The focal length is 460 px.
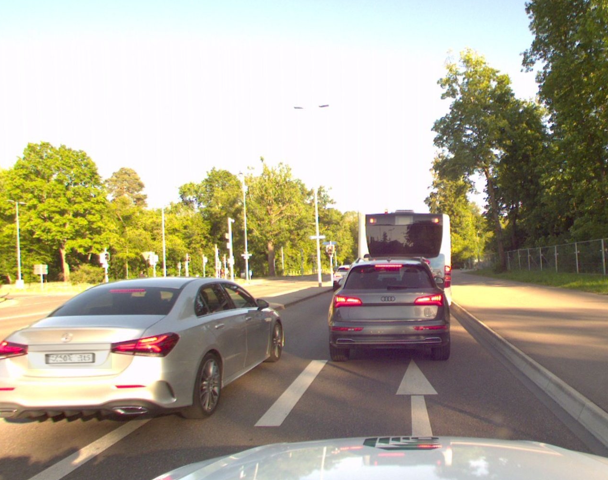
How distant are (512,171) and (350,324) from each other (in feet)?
122

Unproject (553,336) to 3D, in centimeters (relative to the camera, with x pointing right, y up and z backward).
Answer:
(430, -164, -724)

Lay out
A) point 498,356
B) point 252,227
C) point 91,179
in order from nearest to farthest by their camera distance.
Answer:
point 498,356
point 252,227
point 91,179

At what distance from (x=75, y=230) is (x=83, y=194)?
7.94 metres

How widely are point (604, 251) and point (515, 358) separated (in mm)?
18440

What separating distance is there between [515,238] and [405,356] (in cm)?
4708

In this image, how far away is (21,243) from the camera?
250 ft

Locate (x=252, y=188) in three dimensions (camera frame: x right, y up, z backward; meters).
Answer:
(-6.72, 7.31, -70.80)

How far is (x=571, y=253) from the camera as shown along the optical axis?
87.0ft

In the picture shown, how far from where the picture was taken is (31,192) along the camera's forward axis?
7499cm

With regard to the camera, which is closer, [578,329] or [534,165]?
[578,329]

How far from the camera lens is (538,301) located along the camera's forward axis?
12981 millimetres

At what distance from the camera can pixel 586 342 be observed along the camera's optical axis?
254 inches

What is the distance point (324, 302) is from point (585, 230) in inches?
658

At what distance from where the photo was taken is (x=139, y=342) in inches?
166

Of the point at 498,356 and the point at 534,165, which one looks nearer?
the point at 498,356

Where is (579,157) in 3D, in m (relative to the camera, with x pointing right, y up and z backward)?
(16.96, 5.08, -26.04)

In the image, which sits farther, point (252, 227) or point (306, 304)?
point (252, 227)

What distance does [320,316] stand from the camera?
13.7 m

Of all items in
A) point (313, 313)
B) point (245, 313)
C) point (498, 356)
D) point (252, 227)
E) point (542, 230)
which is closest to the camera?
point (245, 313)

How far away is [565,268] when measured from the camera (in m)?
26.6

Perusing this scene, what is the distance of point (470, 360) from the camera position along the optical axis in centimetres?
674

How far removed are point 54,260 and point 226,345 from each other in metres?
90.2
